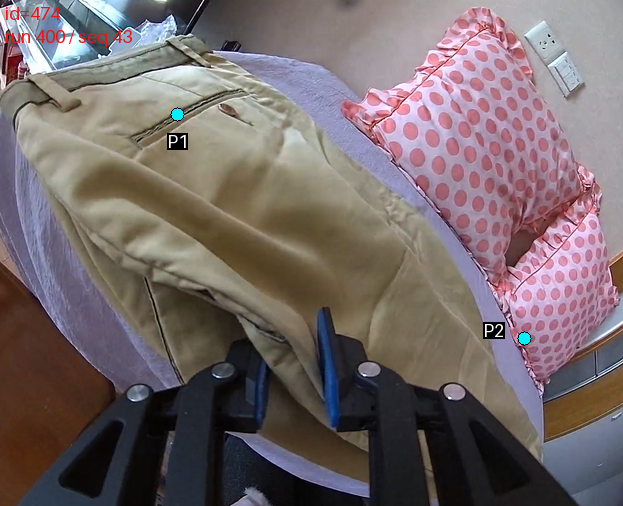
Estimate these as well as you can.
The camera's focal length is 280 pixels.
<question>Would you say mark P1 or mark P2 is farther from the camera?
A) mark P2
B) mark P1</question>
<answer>A</answer>
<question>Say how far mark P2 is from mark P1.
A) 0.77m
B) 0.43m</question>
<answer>A</answer>
